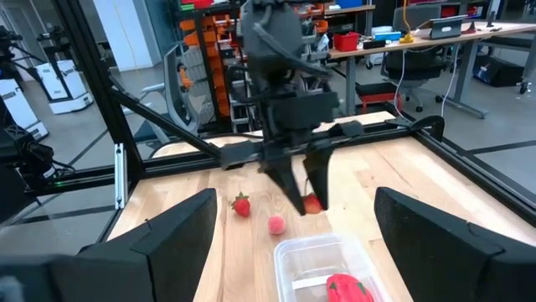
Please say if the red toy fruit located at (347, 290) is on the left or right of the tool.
Right.
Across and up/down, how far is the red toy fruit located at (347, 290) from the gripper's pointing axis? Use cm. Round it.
8 centimeters right and 21 centimeters down.
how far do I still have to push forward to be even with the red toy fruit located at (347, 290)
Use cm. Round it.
Approx. 14 centimeters.
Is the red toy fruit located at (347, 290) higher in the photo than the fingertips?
No.
